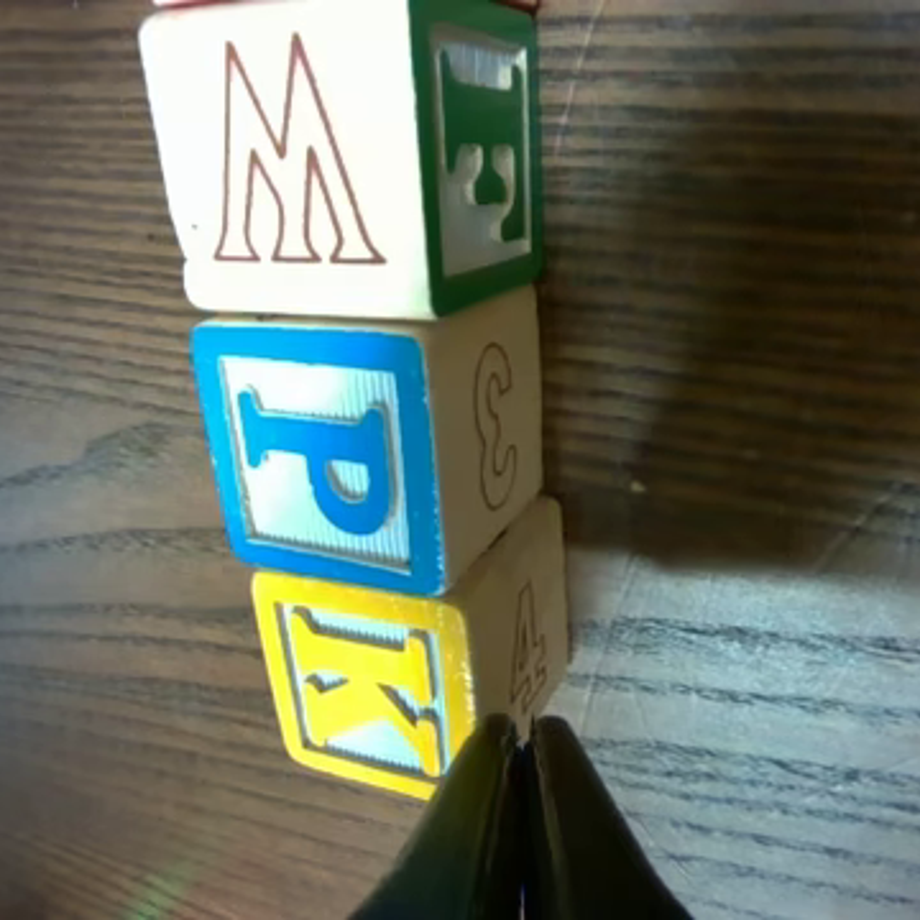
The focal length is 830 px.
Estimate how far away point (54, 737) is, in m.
0.191
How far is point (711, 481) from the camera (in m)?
0.106
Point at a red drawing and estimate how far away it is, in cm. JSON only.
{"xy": [279, 175], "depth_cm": 8.0}
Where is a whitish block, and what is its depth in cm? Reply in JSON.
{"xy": [376, 420], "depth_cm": 8.6}
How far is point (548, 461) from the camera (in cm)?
11.5
